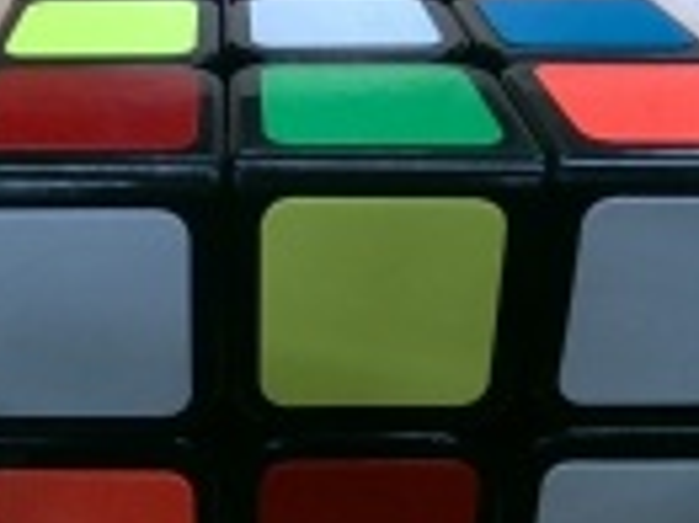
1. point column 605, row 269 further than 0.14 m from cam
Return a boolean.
False
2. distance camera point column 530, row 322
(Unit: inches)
Roughly 2.8 in.
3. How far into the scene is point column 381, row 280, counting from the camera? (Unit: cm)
Roughly 7.0 cm.
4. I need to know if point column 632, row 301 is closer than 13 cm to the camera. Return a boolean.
True
